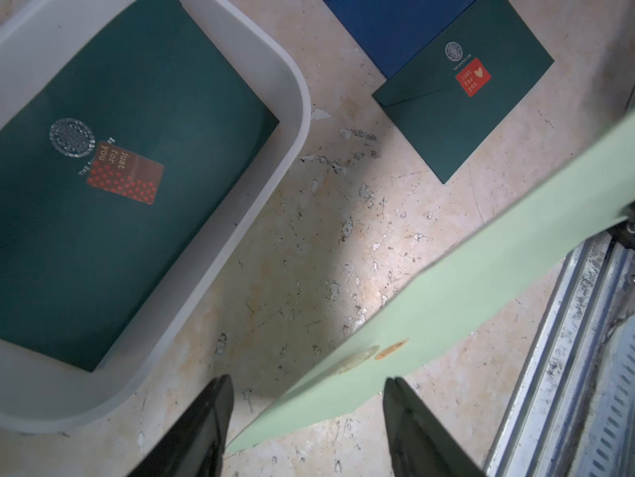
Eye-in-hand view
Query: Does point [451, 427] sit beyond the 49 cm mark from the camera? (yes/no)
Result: No
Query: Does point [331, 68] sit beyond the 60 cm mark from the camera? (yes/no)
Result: No
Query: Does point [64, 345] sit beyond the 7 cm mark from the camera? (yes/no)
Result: Yes
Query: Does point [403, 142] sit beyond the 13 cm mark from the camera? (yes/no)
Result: Yes
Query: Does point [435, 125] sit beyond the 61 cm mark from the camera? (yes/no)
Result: No
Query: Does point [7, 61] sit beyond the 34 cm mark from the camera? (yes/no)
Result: No
